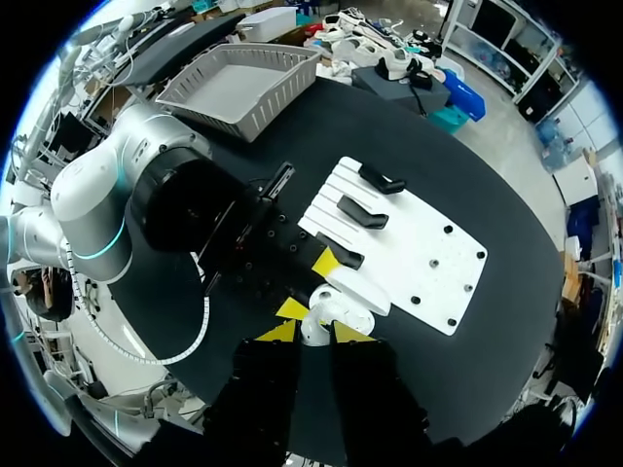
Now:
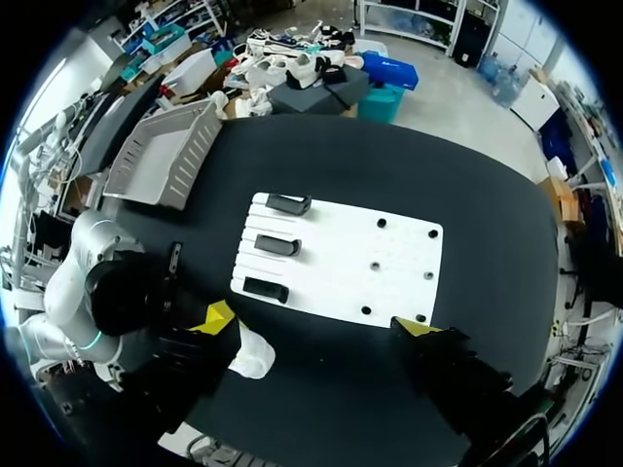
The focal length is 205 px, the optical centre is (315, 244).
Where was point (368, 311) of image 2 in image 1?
[417, 302]
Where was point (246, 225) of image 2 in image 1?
[327, 182]
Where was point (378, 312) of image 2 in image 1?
[423, 305]
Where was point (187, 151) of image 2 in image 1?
[281, 88]
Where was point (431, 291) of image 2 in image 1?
[465, 302]
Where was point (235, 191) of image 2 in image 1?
[316, 146]
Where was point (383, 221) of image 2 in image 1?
[450, 228]
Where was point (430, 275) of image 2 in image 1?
[469, 288]
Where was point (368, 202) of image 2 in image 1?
[441, 207]
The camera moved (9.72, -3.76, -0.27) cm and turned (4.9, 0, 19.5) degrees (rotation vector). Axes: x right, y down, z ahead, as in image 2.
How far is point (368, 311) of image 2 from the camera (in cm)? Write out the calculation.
In image 1: (417, 302)
Lens distortion: too large to triangulate
Estimated depth ~ 25.4 cm
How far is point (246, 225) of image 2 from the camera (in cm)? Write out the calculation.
In image 1: (327, 182)
Lens distortion: small
Without the rotation = (327, 182) rotated by (-4.9, 0, -19.5) degrees = (309, 200)
Disparity in x = 309 - 246 = 63 px
Pixels from centre = 309 - 315 = -6 px
Depth = (focal length * move right - pixels from centre * move ahead) / disparity = (205 * 9.72 - (-6) * (-0.27)) / 63 = (1992.6 - 1.62) / 63 = 1990.98 / 63 = 31.6 cm
